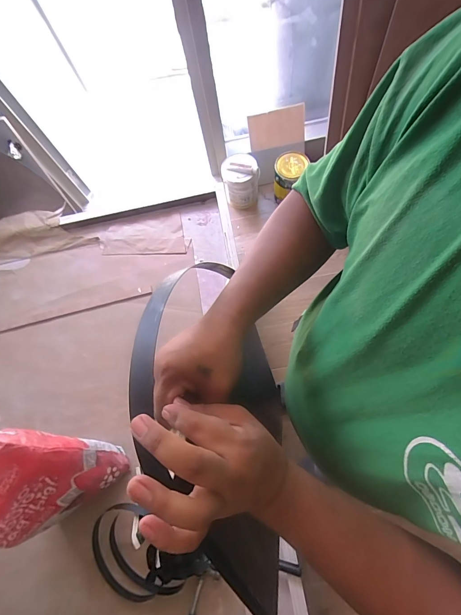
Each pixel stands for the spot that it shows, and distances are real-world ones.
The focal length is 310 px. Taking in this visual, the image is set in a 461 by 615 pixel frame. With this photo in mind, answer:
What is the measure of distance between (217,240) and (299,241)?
2.704 feet

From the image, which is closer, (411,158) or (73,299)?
(411,158)

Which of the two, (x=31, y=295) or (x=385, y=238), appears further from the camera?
(x=31, y=295)

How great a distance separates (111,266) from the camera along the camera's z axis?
118.5 cm

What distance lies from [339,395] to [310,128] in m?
1.443

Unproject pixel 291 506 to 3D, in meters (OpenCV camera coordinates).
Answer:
(0.053, 0.172, 0.261)

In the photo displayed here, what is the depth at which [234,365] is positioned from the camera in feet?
0.979

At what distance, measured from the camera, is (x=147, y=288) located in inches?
45.46

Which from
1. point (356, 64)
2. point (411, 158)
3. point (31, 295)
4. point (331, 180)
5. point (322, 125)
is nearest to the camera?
point (411, 158)

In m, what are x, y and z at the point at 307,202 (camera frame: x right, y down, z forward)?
(0.093, -0.126, 0.372)

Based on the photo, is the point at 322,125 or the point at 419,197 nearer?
the point at 419,197

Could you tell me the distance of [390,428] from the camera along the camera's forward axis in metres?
0.250

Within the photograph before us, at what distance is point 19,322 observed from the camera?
3.742ft

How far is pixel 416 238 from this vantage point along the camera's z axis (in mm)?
207

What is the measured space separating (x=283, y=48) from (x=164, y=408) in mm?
1364

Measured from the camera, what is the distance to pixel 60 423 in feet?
3.441

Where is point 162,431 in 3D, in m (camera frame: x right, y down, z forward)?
(-0.047, 0.086, 0.210)

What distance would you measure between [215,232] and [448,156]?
1.033m

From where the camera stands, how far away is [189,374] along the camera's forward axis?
28.2 cm

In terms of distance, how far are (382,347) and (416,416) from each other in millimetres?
55

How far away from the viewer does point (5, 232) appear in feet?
4.032

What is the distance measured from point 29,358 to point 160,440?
112.2 centimetres

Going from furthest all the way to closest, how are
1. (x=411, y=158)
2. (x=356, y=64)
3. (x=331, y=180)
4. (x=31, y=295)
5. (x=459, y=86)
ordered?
1. (x=31, y=295)
2. (x=356, y=64)
3. (x=331, y=180)
4. (x=411, y=158)
5. (x=459, y=86)
